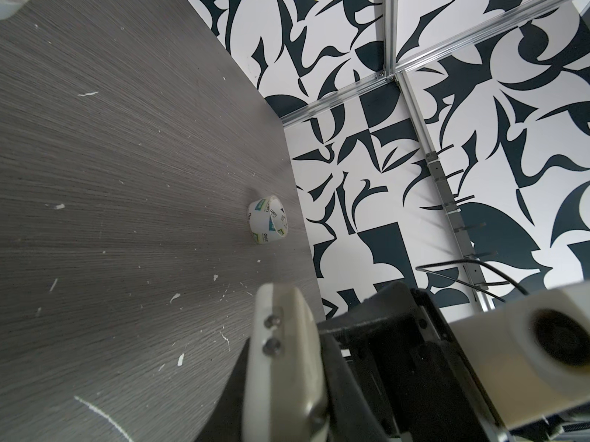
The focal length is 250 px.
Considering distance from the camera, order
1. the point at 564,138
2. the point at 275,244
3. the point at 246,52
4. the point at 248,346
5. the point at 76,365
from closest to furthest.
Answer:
the point at 248,346
the point at 76,365
the point at 275,244
the point at 246,52
the point at 564,138

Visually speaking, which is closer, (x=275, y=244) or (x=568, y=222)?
(x=275, y=244)

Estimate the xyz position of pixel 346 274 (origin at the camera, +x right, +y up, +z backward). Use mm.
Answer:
(174, -170, -858)

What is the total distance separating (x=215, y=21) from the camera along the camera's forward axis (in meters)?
0.559

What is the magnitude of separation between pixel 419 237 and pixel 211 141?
0.675 metres

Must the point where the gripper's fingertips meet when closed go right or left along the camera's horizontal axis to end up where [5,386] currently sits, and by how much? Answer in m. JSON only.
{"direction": "left", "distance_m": 0.170}

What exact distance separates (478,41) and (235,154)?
0.882 meters

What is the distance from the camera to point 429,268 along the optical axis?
776 millimetres

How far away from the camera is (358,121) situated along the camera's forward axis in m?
0.900

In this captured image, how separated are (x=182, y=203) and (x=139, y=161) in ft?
0.229

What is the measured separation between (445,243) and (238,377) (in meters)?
0.844

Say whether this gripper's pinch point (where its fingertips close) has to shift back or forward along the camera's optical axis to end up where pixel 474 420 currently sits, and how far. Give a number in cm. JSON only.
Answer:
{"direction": "forward", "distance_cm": 3.0}

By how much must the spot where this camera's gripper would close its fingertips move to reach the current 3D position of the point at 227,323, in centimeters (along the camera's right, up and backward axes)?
(-9.1, -8.6, -25.4)

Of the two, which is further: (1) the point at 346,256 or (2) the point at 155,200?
(1) the point at 346,256

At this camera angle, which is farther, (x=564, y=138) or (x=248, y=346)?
(x=564, y=138)

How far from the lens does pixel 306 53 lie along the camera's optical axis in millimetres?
719

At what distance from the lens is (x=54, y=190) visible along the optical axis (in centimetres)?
19.0

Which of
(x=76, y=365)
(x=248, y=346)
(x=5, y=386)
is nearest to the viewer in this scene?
(x=248, y=346)

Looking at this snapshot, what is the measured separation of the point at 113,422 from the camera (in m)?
0.195

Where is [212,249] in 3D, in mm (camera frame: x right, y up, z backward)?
(-121, -38, -359)

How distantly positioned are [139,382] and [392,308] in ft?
0.734

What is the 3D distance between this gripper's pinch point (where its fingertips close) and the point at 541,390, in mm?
120

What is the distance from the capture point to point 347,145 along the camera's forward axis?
0.902 meters

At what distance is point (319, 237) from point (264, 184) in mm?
363

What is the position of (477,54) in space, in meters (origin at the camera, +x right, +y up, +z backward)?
(0.589, 0.507, -0.800)

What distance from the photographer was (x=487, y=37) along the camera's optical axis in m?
0.789

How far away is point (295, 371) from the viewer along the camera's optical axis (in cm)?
6.3
